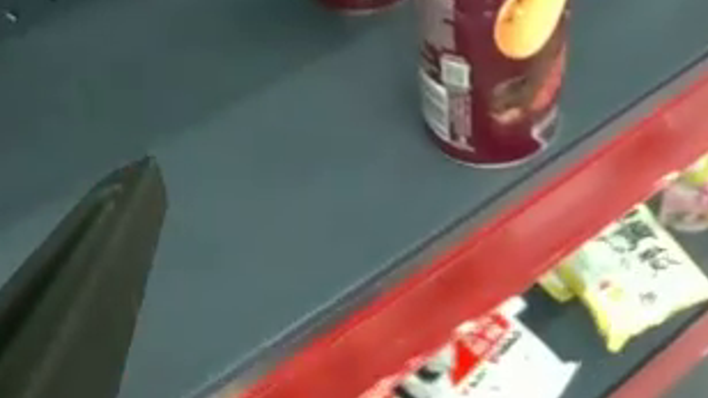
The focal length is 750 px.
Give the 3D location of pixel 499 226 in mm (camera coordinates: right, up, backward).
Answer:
(65, -12, -325)

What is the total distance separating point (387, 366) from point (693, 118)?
0.194 m

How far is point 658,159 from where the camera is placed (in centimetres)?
35.8

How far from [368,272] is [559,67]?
0.119m

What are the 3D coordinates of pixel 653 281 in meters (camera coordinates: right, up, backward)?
(0.303, -0.084, -0.732)

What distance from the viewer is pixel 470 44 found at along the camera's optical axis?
0.291 meters

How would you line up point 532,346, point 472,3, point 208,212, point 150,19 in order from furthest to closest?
point 532,346 > point 150,19 > point 208,212 > point 472,3

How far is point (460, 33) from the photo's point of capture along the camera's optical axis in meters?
0.288

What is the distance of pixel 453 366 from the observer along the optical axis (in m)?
0.684

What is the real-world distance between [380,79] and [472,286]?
12.7cm

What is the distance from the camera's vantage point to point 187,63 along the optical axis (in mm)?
424

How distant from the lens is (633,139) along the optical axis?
344mm

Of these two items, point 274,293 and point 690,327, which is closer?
point 274,293

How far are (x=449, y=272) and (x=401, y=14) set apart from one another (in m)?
0.173

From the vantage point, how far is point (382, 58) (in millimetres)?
403

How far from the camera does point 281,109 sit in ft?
1.280

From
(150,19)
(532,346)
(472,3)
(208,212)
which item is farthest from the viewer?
(532,346)

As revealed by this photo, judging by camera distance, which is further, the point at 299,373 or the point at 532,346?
the point at 532,346

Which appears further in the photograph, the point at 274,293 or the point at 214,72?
the point at 214,72

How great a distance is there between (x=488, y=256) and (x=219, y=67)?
0.620ft

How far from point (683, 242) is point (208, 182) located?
0.591 m

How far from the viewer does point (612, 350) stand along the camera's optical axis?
708mm

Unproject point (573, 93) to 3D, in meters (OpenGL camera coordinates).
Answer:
(0.108, 0.052, -0.363)
